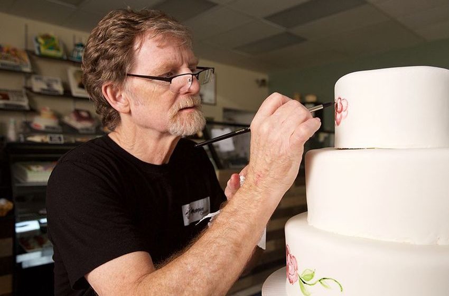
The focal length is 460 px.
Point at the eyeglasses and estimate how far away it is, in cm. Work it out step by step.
Position in the image: (183, 78)
Opposite edges: (126, 75), (212, 76)
Size in the image = sqrt((212 - 126)^2 + (76 - 75)^2) = 86 px
Actual size ≈ 14.3 cm
Distance from the camera = focal length * actual size / size in the image = 460 * 14.3 / 86 = 76.5 cm
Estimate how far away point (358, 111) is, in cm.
56.9
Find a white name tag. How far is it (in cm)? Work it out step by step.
Position in the image: (195, 210)
Opposite edges: (183, 219), (209, 201)
Size in the image = sqrt((209 - 183)^2 + (219 - 201)^2) = 32 px
Actual size ≈ 5.9 cm
Distance from the camera = focal length * actual size / size in the image = 460 * 5.9 / 32 = 84.8 cm
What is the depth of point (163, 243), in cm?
77.0
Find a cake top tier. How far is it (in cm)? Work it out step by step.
Position in the image: (393, 108)
Opposite edges: (336, 113), (448, 103)
Size in the image = sqrt((448 - 336)^2 + (113 - 103)^2) = 112 px
Actual size ≈ 13.5 cm
Distance from the camera = focal length * actual size / size in the image = 460 * 13.5 / 112 = 55.4 cm
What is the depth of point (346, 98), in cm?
58.5
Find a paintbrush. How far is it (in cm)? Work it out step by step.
Position in the image: (249, 129)
Opposite edges: (195, 145), (334, 103)
Size in the image = sqrt((334 - 195)^2 + (145 - 103)^2) = 145 px
Actual size ≈ 21.8 cm
Distance from the camera = focal length * actual size / size in the image = 460 * 21.8 / 145 = 69.2 cm
